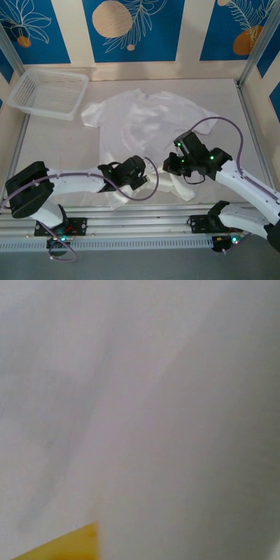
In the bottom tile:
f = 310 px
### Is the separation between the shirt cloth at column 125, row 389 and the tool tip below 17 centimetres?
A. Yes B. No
A.

